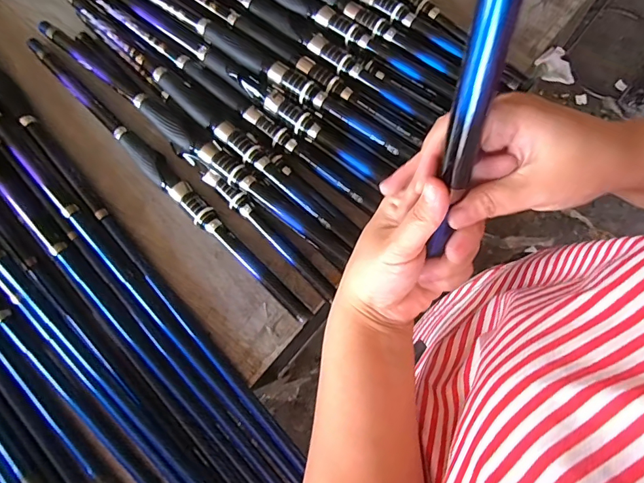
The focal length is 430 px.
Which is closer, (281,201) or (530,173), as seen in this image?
(530,173)

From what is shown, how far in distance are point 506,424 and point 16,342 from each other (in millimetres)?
536

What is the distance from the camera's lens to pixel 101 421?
0.49 m

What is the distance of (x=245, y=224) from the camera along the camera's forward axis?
1.733 ft

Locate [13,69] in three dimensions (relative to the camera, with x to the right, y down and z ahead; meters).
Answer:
(-0.415, -0.232, 0.605)

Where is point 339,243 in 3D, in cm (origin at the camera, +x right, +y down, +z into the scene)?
(2.0, 0.3, 47.6)

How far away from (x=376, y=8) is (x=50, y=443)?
0.63 metres

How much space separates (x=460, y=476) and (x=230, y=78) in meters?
0.48

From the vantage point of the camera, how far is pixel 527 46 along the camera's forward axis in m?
0.56

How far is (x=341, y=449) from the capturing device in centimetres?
28.0

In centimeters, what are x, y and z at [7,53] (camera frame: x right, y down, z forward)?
(-42.7, -25.6, 61.1)

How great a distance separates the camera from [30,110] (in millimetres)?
586

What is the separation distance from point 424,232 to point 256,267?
0.977 ft

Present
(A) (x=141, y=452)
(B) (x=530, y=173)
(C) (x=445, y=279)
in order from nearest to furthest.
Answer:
1. (B) (x=530, y=173)
2. (C) (x=445, y=279)
3. (A) (x=141, y=452)

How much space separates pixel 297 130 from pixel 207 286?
21.4 cm

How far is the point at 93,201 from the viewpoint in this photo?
21.38 inches

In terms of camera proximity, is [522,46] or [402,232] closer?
[402,232]

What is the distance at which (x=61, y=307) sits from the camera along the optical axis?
514mm

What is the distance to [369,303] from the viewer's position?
28.1 cm

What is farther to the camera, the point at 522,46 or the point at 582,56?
the point at 582,56

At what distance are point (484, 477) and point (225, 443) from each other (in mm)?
356

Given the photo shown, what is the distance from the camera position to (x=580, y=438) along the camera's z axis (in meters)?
0.17

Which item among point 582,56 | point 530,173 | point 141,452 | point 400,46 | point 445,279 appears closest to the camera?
point 530,173
